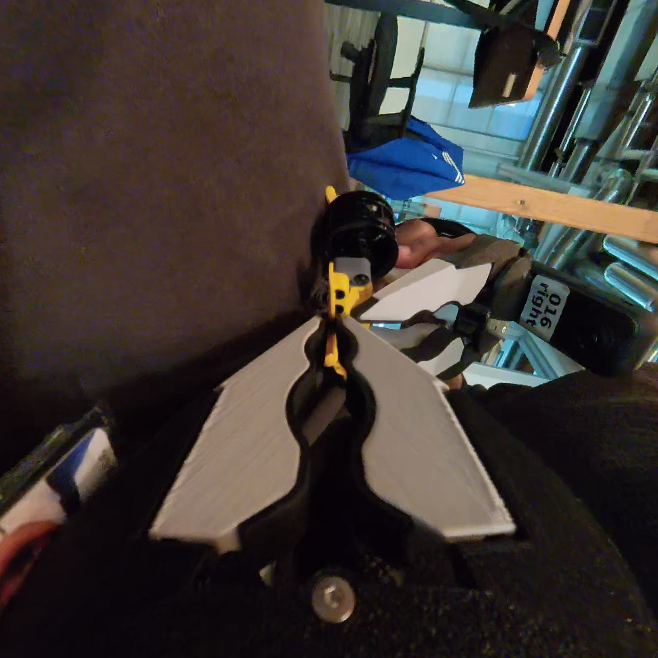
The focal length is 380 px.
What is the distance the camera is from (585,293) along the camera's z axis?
0.239m

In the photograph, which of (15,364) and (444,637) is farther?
(15,364)

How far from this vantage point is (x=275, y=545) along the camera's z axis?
68 millimetres

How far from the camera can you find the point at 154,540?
6.1cm

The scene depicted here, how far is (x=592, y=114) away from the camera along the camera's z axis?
4418 mm

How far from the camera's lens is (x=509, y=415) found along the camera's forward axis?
0.311 meters

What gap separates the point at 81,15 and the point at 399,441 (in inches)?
4.28

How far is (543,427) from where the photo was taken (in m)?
0.276

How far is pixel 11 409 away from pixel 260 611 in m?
0.071

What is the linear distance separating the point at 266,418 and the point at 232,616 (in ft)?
0.139

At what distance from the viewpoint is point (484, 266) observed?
225mm

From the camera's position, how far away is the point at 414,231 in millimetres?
258

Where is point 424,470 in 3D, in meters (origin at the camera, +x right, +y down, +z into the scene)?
(0.019, 0.028, 0.073)

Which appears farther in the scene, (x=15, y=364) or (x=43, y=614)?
(x=15, y=364)

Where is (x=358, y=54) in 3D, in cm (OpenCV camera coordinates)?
(14.6, -132.2, 195.6)

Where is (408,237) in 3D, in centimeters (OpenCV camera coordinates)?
(5.2, -5.8, 25.4)

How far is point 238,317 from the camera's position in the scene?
0.413ft

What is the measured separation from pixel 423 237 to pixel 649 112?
4.861 metres

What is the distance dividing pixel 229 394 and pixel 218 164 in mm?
60

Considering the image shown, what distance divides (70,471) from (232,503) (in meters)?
0.030
